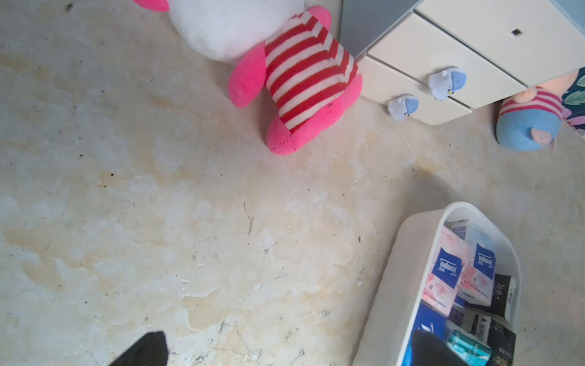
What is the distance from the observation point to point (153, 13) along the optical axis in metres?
0.234

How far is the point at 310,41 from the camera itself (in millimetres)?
202

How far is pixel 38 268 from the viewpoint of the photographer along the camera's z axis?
7.02 inches

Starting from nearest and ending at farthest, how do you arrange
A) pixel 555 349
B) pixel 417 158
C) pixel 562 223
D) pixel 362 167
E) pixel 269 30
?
1. pixel 269 30
2. pixel 362 167
3. pixel 417 158
4. pixel 555 349
5. pixel 562 223

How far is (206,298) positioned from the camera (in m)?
0.220

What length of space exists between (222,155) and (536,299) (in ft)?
1.852

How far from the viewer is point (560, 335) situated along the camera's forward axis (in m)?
0.461

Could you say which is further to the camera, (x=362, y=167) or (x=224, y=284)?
(x=362, y=167)

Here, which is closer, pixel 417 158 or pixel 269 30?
pixel 269 30

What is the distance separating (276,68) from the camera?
0.669 ft

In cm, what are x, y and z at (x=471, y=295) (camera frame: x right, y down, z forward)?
(19.4, 11.4, 27.6)

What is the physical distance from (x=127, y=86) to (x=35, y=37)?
0.063 m

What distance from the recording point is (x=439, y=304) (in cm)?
25.2

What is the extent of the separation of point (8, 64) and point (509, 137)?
1.934ft

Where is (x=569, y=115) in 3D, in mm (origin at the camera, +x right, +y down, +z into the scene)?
(598, -135, 566)

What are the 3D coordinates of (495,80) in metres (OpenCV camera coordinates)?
(0.207, -0.097, 0.270)

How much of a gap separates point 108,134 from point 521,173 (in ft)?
2.022

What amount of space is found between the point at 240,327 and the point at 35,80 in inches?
9.38

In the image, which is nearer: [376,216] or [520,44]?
[520,44]

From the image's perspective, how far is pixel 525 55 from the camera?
0.778ft

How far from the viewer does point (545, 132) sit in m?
0.384

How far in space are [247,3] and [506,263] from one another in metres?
0.381

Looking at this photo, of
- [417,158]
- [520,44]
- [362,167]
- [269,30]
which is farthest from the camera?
[417,158]
